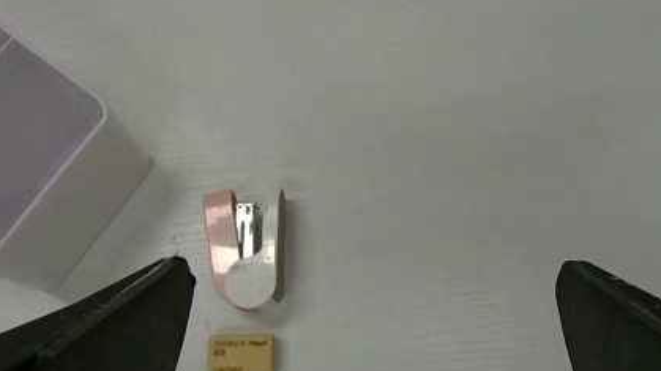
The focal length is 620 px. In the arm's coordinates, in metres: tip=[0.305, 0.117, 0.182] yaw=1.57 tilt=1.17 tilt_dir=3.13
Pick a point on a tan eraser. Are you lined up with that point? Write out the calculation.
Tan eraser: pixel (242, 359)
Where the gripper would land if it went straight down: (365, 337)
Error right in the picture ≈ -0.061 m
Error up in the picture ≈ -0.012 m
Picture right, in the arm's axes = (cos(yaw), sin(yaw)) = (cos(1.57), sin(1.57)) = (0.001, 1.000)
Picture up, in the arm's axes = (-sin(yaw), cos(yaw)) = (-1.000, 0.001)
Move = error right × picture right + error up × picture up = -0.061 × (0.001, 1.000) + (-0.012) × (-1.000, 0.001) = (0.012, -0.061) m
Target = tip + move = (0.305, 0.117) + (0.012, -0.061) = (0.317, 0.056) m
Length of the move = √(0.012² + (-0.061)²) = 0.062 m
Lined up (within 0.02 m)? 0.062 ≥ 0.02, so no
